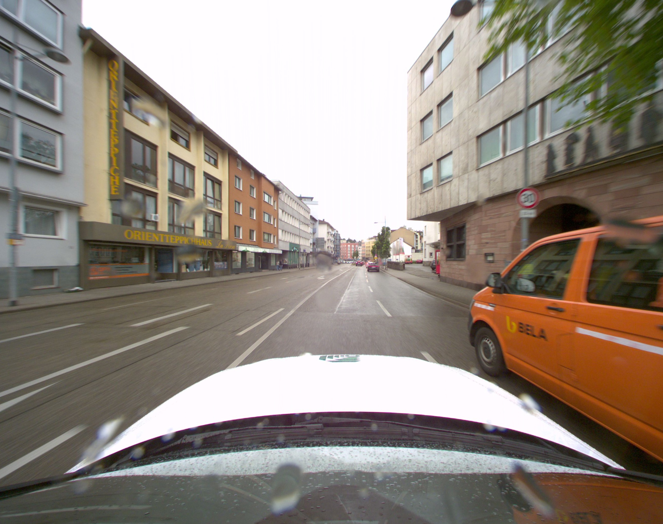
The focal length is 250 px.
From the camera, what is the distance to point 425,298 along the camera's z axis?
430 inches

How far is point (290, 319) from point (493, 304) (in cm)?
495

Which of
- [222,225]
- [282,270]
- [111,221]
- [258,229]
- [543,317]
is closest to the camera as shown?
[543,317]

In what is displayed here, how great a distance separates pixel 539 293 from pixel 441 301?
320 inches

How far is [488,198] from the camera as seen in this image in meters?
11.9

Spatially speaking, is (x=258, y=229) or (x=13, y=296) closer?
(x=13, y=296)

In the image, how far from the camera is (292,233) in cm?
4933

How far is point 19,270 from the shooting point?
33.8 feet

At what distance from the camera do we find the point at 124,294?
12.3 meters

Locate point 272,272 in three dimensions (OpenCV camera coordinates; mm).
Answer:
(-9127, 1626, 35346)

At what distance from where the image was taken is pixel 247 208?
3018 centimetres

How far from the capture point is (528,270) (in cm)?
286

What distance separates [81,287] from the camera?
40.8 feet

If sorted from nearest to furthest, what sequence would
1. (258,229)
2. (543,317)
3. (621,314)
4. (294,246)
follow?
(621,314)
(543,317)
(258,229)
(294,246)

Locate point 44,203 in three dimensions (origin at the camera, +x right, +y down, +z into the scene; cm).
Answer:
(-1305, -251, 1110)

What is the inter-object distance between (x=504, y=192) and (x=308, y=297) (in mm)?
9699

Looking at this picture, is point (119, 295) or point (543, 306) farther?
point (119, 295)

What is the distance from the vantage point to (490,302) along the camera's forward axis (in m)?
3.48

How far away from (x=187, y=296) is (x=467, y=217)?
594 inches

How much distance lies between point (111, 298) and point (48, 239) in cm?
375

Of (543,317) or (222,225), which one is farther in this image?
(222,225)

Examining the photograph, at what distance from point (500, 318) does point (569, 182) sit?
8963 mm

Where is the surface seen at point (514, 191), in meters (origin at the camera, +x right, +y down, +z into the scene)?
(7.63, -2.92, 10.62)
